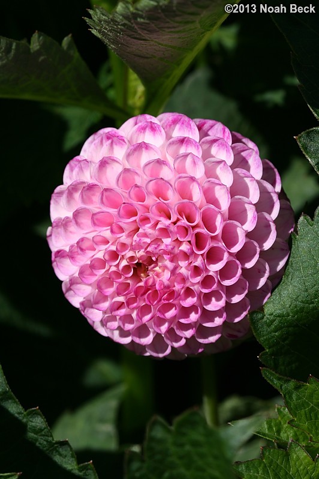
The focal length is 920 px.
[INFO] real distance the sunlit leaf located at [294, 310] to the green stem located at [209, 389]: 7.5 cm
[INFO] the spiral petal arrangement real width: 5.9 cm
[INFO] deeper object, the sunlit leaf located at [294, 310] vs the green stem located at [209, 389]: the green stem
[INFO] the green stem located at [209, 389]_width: 0.4 cm
